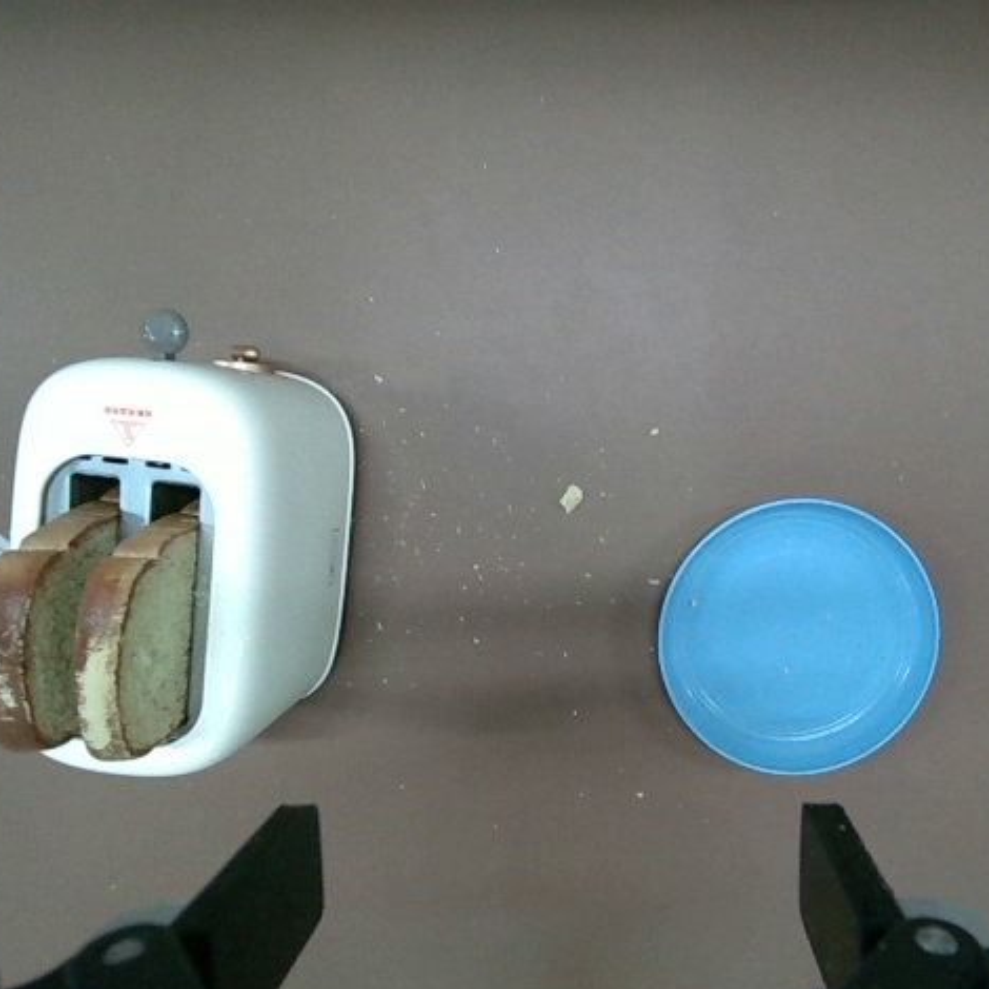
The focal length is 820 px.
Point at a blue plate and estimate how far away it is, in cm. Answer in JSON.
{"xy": [802, 615], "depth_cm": 58.6}
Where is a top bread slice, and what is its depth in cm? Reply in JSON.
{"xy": [34, 583], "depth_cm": 35.5}
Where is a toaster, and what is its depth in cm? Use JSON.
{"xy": [240, 436], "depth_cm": 41.6}
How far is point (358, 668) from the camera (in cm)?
59.0
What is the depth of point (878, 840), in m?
0.610
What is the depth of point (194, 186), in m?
0.552
